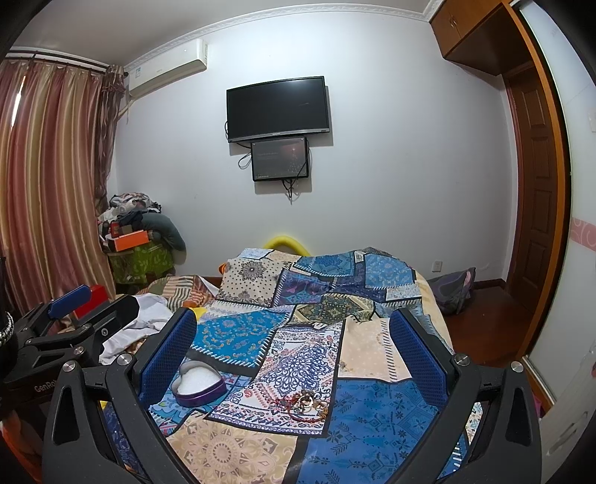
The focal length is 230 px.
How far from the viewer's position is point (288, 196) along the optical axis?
1.638 meters

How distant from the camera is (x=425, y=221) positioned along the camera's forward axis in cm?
153.0

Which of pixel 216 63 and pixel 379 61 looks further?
pixel 216 63

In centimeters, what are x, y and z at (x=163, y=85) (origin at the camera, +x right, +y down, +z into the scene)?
(-117.5, -149.6, 149.7)

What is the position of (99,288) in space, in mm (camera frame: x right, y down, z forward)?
(-1121, 248, 987)

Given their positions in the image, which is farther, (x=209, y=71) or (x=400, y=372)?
(x=209, y=71)

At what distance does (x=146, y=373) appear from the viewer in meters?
0.062

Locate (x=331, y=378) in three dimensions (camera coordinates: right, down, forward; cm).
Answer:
(6.8, 21.9, 33.3)

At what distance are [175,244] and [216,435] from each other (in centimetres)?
179.2

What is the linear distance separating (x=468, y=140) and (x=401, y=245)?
1.064 meters

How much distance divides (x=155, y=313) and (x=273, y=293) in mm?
593

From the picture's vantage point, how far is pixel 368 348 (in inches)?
16.60

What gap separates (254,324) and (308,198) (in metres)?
1.192

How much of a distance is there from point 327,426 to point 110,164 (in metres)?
2.571

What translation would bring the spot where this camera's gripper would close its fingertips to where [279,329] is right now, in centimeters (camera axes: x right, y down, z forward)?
(-2.8, 16.4, 40.5)

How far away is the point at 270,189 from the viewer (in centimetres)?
164.3

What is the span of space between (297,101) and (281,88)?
164mm

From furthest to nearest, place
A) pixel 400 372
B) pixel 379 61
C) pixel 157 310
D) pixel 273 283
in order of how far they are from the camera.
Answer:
pixel 379 61 > pixel 157 310 > pixel 273 283 > pixel 400 372

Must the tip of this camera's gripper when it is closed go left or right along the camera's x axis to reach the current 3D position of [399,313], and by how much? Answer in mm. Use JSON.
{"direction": "right", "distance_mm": 54}

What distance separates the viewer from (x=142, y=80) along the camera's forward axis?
136.6 centimetres

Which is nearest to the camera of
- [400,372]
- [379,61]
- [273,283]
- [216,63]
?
[400,372]

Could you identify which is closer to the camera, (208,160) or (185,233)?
(208,160)

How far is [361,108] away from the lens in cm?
137.6

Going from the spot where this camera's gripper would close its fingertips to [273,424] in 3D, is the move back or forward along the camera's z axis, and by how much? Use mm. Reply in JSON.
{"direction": "forward", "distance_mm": 110}

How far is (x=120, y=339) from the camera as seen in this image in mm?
649

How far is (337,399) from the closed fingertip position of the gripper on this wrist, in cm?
26.1

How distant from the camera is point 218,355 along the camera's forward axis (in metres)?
0.453
